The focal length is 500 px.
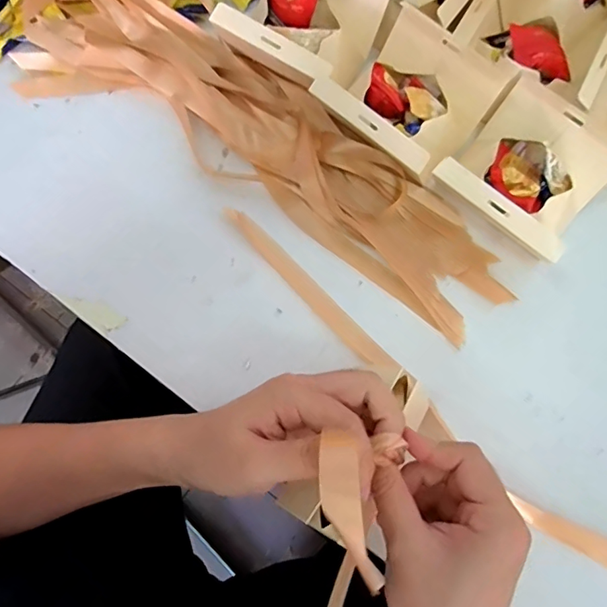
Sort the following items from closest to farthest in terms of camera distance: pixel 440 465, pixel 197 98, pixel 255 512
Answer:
pixel 440 465 < pixel 197 98 < pixel 255 512

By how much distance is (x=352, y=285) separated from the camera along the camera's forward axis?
1.506ft

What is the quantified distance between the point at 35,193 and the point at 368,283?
1.067 feet

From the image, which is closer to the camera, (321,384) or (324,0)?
(321,384)

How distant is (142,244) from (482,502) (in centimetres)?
35.0

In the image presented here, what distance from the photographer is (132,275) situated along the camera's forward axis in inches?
17.53

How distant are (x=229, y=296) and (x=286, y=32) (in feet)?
0.866

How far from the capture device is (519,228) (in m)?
0.424

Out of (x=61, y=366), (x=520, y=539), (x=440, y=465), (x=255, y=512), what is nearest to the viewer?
(x=520, y=539)

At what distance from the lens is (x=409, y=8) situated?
1.593ft

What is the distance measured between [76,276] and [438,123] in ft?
1.174

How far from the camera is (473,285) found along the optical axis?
46.4 centimetres

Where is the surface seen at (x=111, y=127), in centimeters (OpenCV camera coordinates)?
(-19.0, -17.4, 49.2)

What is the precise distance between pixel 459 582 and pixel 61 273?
390 mm

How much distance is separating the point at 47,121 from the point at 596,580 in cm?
63.4

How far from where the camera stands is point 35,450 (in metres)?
0.346

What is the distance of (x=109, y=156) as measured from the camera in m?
0.484

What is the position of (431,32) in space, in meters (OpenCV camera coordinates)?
(0.124, -0.263, 0.485)

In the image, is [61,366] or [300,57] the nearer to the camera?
[300,57]

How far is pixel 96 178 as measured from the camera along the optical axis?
477 millimetres

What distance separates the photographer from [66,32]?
49.7cm

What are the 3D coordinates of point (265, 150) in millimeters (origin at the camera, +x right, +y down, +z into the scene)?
(-38, -150, 490)
